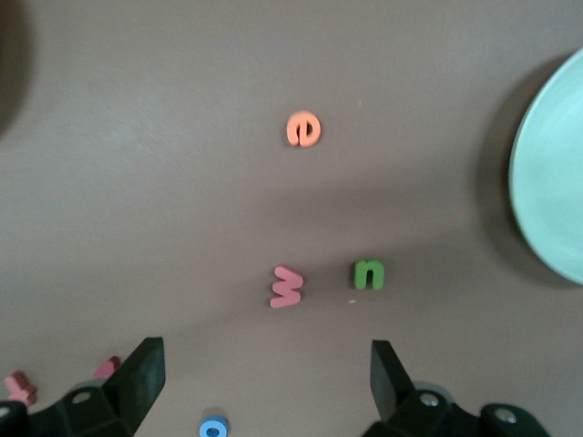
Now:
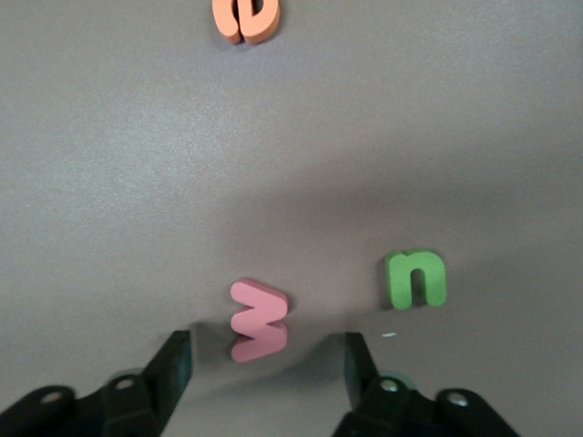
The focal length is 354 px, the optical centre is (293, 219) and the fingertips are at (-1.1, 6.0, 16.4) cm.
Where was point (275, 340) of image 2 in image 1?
[294, 298]
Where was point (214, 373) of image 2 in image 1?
[258, 312]
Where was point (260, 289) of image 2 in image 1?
[290, 271]
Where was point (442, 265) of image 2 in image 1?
[383, 269]
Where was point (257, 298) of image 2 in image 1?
[287, 275]
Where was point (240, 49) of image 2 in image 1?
[296, 149]
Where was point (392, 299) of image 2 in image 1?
[356, 283]
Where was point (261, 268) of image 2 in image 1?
[290, 258]
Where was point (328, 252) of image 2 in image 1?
[326, 255]
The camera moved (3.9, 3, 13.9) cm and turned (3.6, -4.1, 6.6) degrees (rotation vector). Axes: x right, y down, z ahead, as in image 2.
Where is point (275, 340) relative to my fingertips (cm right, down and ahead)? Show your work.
Match in image 1: (294, 298)
Lens distortion: small
Without the rotation = (294, 298) rotated by (-3.6, 4.1, -6.6) degrees = (330, 320)
Shift in x = 330 - 275 = 55 px
Pixels from centre = 330 - 293 = 37 px
Depth = (focal length · move right - pixels from centre · move ahead) / shift = (354 · 3.9 - 37 · 13.9) / 55 = (1380.6 - 514.3) / 55 = 866.3 / 55 = 15.8 cm
Right of the camera = (x - centre x) · depth / focal length = (275 - 293) · 15.8 / 354 = -0.8 cm
Down from the camera = (y - centre y) · depth / focal length = (340 - 219) · 15.8 / 354 = 5.4 cm
Offset = (right, down, depth) - fingertips = (-0.8, 5.4, 15.8) - (-1.1, 6.0, 16.4) = (0.3, -0.6, -0.6) cm
Between the fingers? yes
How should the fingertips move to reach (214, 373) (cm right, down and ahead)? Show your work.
Match in image 1: (258, 312)
Lens distortion: small
Without the rotation = (258, 312) rotated by (-3.6, 4.1, -6.6) degrees = (295, 338)
Shift in x = 295 - 214 = 81 px
Pixels from centre = 295 - 293 = 2 px
Depth = (focal length · move right - pixels from centre · move ahead) / shift = (354 · 3.9 - 2 · 13.9) / 81 = (1380.6 - 27.8) / 81 = 1352.8 / 81 = 16.7 cm
Right of the camera = (x - centre x) · depth / focal length = (214 - 293) · 16.7 / 354 = -3.7 cm
Down from the camera = (y - centre y) · depth / focal length = (373 - 219) · 16.7 / 354 = 7.3 cm
Offset = (right, down, depth) - fingertips = (-3.7, 7.3, 16.7) - (-1.1, 6.0, 16.4) = (-2.6, 1.3, 0.3) cm
Between the fingers? maybe
